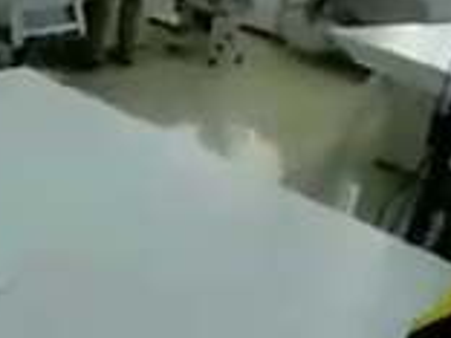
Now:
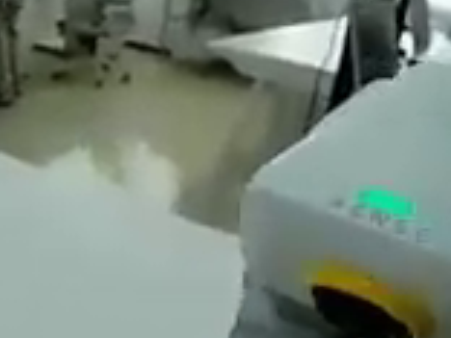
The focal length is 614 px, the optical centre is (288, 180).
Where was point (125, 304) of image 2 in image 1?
[237, 270]
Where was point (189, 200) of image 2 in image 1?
[296, 183]
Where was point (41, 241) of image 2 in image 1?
[157, 199]
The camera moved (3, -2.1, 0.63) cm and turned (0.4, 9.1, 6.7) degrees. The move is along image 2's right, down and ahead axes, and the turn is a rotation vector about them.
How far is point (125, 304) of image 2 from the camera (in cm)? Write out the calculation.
In image 1: (237, 270)
Lens distortion: too large to triangulate
Depth by eye ≈ 67.5 cm
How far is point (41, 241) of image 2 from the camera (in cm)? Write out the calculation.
In image 1: (157, 199)
Lens distortion: too large to triangulate
Depth by eye ≈ 76.9 cm
